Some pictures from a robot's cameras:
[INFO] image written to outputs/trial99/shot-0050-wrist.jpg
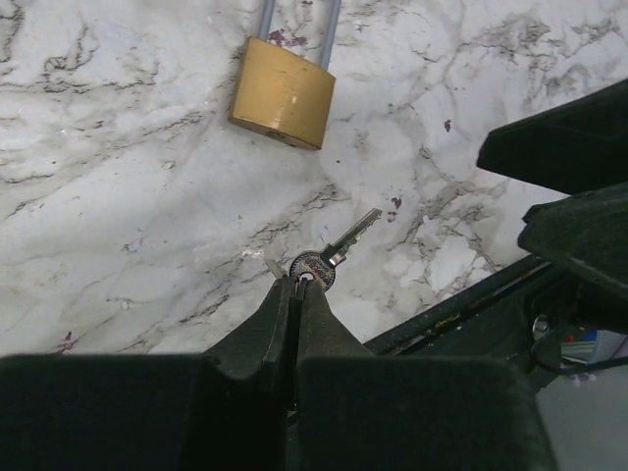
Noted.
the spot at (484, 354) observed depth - 0.362 m.
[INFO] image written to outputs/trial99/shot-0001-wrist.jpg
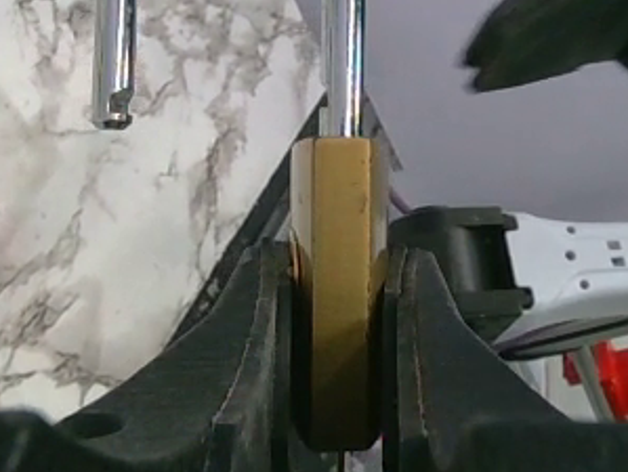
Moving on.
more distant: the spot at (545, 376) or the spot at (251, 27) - The spot at (545, 376).
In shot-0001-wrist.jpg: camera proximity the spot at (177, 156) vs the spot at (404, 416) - The spot at (404, 416).
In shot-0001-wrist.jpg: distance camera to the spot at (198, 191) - 0.492 m.
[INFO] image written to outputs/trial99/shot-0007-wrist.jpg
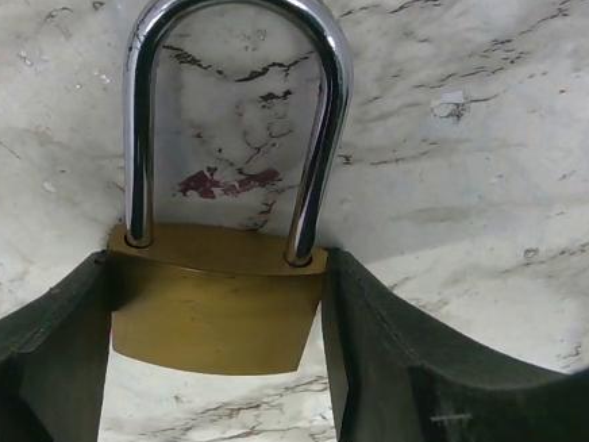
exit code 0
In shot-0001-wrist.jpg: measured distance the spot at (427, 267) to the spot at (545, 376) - 1.107 m.
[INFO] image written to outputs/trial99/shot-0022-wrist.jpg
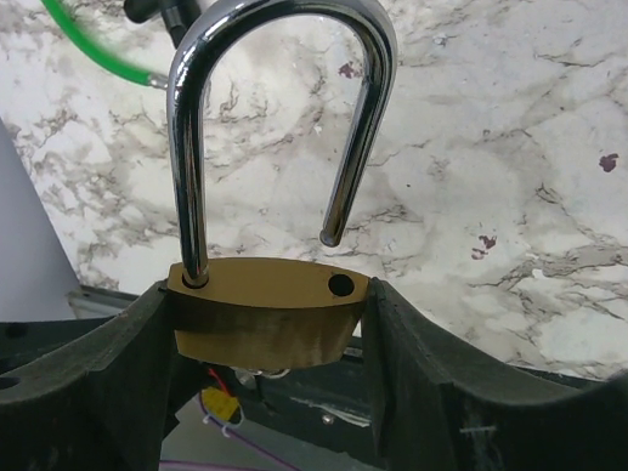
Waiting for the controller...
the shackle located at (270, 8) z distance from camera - 0.076 m.
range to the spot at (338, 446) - 0.481 m.
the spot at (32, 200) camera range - 0.674 m.
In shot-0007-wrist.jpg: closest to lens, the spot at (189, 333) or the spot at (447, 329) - The spot at (447, 329).
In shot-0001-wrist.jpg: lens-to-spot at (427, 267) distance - 0.131 m.
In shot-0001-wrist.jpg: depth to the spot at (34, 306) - 0.357 m.
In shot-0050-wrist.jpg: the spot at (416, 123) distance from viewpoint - 0.285 m.
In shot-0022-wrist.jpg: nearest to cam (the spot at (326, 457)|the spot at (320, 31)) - The spot at (320, 31).
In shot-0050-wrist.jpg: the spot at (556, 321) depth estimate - 0.407 m.
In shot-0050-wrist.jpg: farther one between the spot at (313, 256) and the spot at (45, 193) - The spot at (45, 193).
